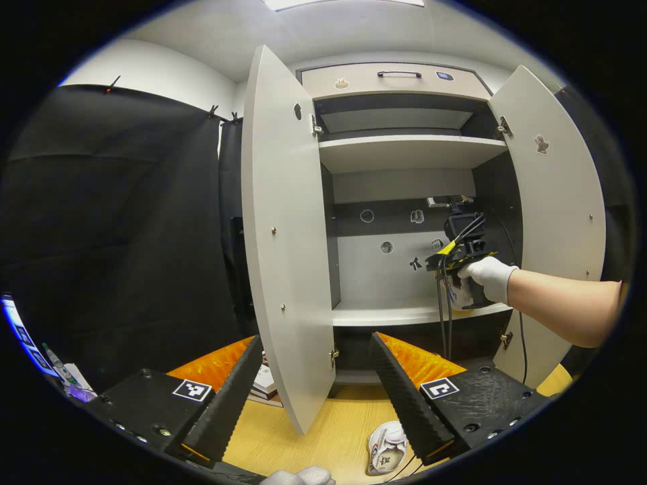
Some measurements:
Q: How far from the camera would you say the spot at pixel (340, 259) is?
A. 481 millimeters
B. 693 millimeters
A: B
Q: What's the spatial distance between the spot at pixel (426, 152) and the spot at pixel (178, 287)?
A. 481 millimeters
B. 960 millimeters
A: B
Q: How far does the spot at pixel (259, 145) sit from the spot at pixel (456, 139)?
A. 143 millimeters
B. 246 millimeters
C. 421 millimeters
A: C
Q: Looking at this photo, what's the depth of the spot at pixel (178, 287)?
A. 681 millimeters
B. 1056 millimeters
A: A
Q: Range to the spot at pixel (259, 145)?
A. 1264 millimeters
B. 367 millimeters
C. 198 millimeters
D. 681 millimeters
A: C
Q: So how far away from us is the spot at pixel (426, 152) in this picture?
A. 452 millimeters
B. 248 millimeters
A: A
